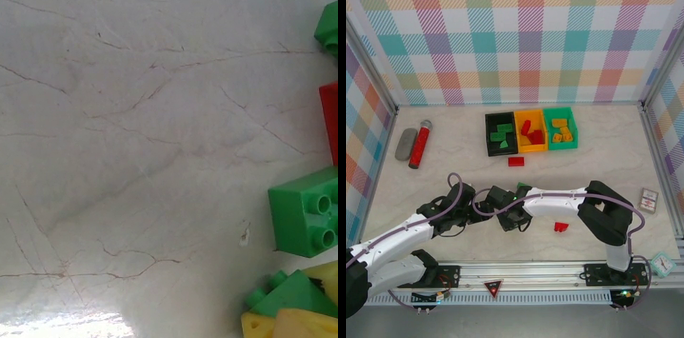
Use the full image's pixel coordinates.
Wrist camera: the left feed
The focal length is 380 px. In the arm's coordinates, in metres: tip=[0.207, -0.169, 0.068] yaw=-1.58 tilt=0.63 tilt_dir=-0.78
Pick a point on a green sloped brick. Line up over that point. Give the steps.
Green sloped brick: at (294, 294)
Spot straight below the gripper: (60, 280)
Offset right in the picture ≈ 0.103 m
Offset up in the picture ≈ -0.015 m
Picture right, in the arm's axes = (cos(yaw), sin(yaw)) = (cos(-1.58), sin(-1.58)) = (-0.009, -1.000)
Picture up, in the arm's axes = (-sin(yaw), cos(yaw)) = (1.000, -0.009)
Move = offset right × picture right + offset up × picture up = 0.103 × (-0.009, -1.000) + (-0.015) × (1.000, -0.009) = (-0.016, -0.103) m
New position = tip + move = (0.207, -0.169) + (-0.016, -0.103) = (0.191, -0.272) m
Length of the move = √((-0.016)² + (-0.103)²) = 0.104 m
Lined up before the move (within 0.02 m)? 0.104 ≥ 0.02, so no
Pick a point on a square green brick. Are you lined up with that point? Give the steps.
Square green brick: at (323, 208)
Spot straight below the gripper: (60, 280)
Offset right in the picture ≈ 0.113 m
Offset up in the picture ≈ 0.024 m
Picture right, in the arm's axes = (cos(yaw), sin(yaw)) = (cos(-1.58), sin(-1.58)) = (-0.009, -1.000)
Picture up, in the arm's axes = (-sin(yaw), cos(yaw)) = (1.000, -0.009)
Move = offset right × picture right + offset up × picture up = 0.113 × (-0.009, -1.000) + 0.024 × (1.000, -0.009) = (0.023, -0.113) m
New position = tip + move = (0.207, -0.169) + (0.023, -0.113) = (0.230, -0.282) m
Length of the move = √(0.023² + (-0.113)²) = 0.115 m
Lined up (within 0.02 m)? 0.115 ≥ 0.02, so no
